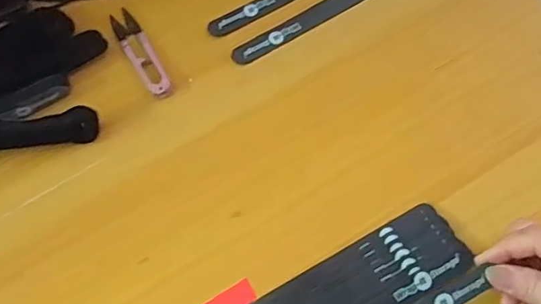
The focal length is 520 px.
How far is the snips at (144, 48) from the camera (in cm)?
46.0
